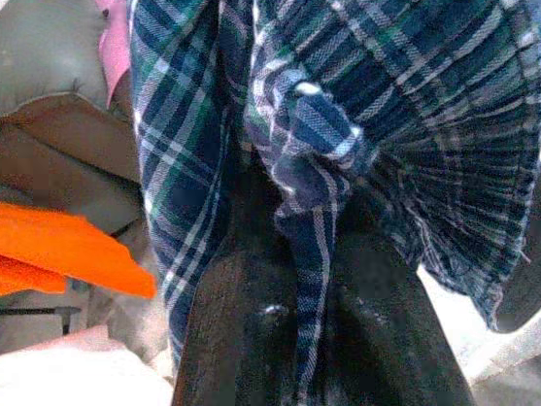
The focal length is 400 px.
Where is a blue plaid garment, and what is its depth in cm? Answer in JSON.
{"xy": [377, 66], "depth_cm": 6.3}
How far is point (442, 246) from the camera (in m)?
0.096
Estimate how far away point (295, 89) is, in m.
0.062
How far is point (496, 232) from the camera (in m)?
0.082
